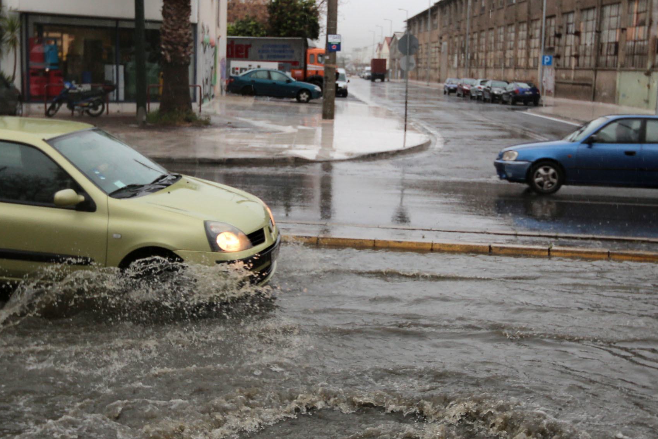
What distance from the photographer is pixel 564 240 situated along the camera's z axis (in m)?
10.2

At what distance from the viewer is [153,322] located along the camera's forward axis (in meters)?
6.79

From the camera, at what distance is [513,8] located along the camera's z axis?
227 feet

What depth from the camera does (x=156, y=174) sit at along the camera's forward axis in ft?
25.7

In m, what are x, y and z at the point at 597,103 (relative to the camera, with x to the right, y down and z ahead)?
(15.28, -6.62, 48.65)

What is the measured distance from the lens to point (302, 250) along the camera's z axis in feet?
30.7

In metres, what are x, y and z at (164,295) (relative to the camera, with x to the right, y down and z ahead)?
(-1.26, 0.59, 6.75)

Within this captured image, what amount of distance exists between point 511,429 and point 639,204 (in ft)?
30.6

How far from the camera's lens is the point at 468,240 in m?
9.98

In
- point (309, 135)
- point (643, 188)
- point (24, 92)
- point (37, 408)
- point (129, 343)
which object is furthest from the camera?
point (24, 92)

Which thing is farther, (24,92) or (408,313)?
(24,92)

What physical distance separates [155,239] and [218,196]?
965 mm

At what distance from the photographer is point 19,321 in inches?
266

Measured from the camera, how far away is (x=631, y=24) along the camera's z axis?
44455 millimetres

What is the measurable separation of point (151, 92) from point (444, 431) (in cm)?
2523

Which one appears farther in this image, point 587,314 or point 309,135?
point 309,135

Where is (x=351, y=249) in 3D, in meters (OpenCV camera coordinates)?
(0.25, 0.33, 9.54)

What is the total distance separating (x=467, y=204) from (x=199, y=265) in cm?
699

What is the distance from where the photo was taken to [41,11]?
2761 centimetres

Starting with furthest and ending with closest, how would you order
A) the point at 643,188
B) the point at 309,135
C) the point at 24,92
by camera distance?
1. the point at 24,92
2. the point at 309,135
3. the point at 643,188

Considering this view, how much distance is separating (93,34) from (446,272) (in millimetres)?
23542

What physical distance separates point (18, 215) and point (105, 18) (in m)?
23.9

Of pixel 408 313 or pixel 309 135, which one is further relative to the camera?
pixel 309 135
